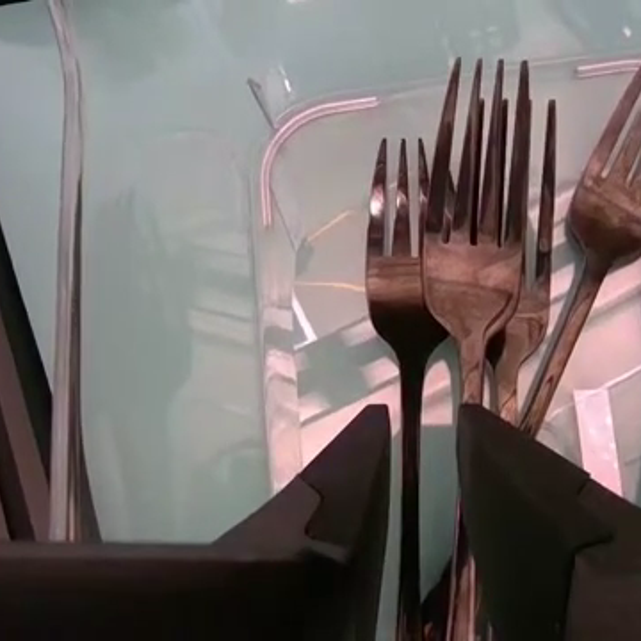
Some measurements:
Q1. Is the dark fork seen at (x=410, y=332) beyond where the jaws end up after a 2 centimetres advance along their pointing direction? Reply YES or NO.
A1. YES.

